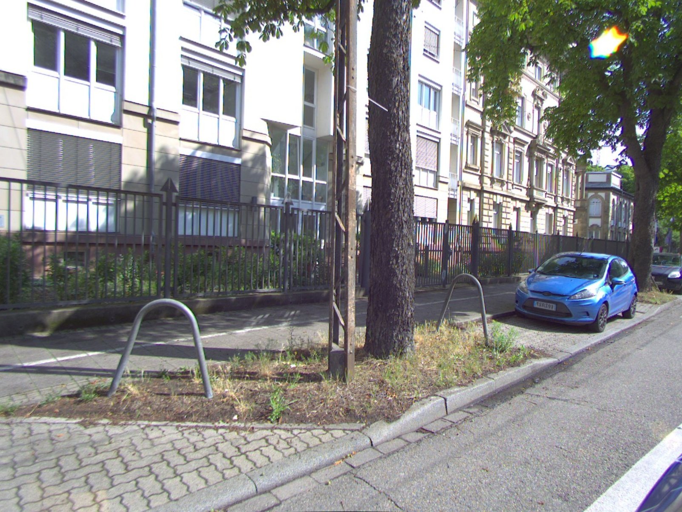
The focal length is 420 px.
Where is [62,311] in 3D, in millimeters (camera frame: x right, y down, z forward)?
(-3981, 760, 6121)

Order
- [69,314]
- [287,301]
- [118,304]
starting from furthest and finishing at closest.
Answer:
1. [287,301]
2. [118,304]
3. [69,314]

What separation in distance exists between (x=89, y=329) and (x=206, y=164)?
28.2ft

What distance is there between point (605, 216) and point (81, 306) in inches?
1999

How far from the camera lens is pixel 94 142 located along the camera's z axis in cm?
1163

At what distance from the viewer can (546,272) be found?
29.7ft

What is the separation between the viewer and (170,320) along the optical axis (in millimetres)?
6887

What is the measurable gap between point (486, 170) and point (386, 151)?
75.8 feet

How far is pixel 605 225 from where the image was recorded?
1788 inches

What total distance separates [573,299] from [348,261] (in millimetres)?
5811

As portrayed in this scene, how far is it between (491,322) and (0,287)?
27.0ft

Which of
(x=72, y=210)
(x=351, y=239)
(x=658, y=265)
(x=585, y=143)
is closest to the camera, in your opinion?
(x=351, y=239)

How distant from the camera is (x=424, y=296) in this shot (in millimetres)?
10646

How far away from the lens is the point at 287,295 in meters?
8.79

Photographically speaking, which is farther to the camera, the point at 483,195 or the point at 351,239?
the point at 483,195

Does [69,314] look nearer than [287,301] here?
Yes

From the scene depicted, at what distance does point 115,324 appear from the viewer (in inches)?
256

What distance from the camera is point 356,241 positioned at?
13.8 ft

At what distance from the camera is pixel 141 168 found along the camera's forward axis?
1240 cm

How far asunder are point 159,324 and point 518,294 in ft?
23.0

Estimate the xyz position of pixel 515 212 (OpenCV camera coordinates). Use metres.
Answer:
(12.42, -2.98, 29.78)

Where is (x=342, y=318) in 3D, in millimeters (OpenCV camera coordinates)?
(19, 1068, 7598)

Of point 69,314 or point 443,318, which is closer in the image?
point 69,314
